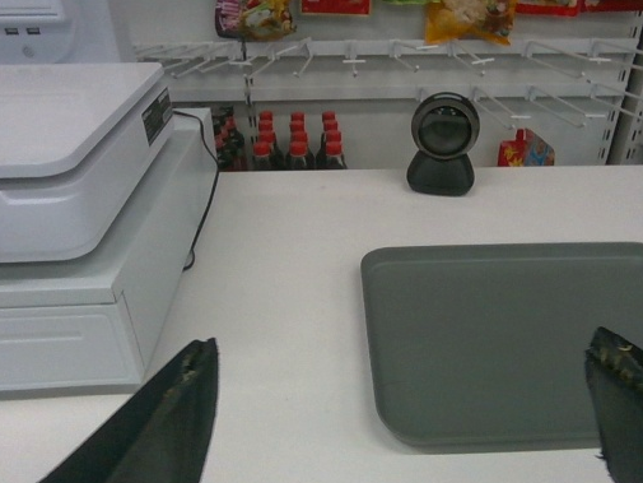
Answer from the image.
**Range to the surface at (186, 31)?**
roughly 107.5 centimetres

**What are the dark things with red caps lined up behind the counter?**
Bottles

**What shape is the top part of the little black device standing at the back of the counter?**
Round

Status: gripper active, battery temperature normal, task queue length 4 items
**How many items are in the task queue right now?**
4 items

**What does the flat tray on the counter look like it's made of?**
It seems to be made of plastic.

